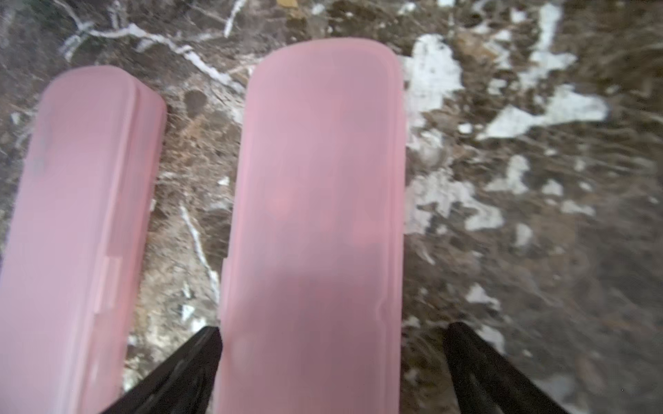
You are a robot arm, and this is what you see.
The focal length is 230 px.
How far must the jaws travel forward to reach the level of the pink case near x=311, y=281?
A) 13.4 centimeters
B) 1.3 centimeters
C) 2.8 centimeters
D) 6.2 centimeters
B)
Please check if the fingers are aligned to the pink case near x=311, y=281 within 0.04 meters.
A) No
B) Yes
B)
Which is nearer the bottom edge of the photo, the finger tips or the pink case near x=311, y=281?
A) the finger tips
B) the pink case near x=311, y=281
A)
